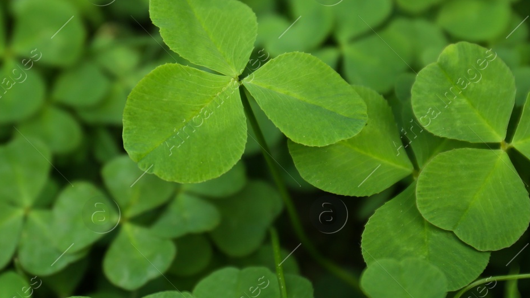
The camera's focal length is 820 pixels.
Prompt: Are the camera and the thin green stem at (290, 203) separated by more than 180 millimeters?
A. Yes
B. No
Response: B. No

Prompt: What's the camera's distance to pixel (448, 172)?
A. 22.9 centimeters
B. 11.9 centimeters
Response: B. 11.9 centimeters

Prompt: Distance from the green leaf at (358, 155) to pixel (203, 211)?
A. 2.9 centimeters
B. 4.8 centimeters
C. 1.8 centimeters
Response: A. 2.9 centimeters

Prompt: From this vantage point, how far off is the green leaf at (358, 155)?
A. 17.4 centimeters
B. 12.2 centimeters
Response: B. 12.2 centimeters

